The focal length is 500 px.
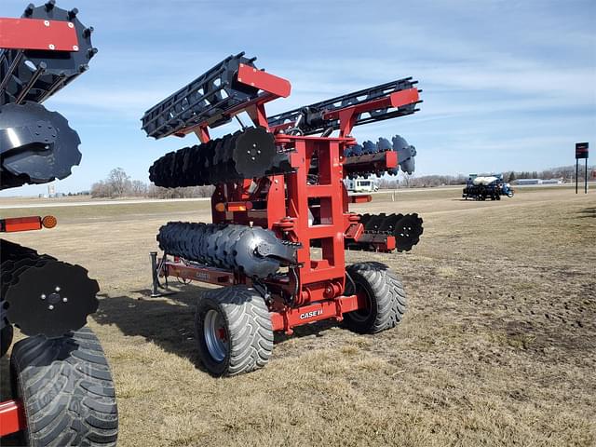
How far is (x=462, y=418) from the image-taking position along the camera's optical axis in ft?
13.3

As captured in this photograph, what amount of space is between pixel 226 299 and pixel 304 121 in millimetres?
3138

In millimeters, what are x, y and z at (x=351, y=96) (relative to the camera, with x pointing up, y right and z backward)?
(1680, 708, -6566)

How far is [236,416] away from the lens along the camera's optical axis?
167 inches

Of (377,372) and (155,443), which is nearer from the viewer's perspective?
(155,443)

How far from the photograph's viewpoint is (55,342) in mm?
3115

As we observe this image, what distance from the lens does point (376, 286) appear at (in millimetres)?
6461

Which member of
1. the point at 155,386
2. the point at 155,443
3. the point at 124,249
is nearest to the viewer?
the point at 155,443

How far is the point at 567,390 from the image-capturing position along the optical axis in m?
4.55

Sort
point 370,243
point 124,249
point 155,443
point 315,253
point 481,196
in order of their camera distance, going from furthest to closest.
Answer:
1. point 481,196
2. point 124,249
3. point 315,253
4. point 370,243
5. point 155,443

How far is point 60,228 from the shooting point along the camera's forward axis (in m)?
28.2

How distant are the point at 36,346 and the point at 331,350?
138 inches

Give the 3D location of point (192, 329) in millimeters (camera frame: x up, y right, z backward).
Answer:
(-1529, -1529, -7188)

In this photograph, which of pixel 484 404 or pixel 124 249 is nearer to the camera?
pixel 484 404

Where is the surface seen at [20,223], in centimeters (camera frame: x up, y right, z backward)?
(0, -170, -305)

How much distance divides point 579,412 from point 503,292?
14.6 ft

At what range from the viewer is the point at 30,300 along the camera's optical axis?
2.46 meters

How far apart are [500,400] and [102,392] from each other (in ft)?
10.8

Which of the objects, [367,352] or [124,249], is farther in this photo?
[124,249]

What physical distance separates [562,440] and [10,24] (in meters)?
4.42

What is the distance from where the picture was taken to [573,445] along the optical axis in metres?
3.61

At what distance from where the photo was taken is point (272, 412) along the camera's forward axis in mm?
4289

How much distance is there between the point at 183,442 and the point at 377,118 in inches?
179
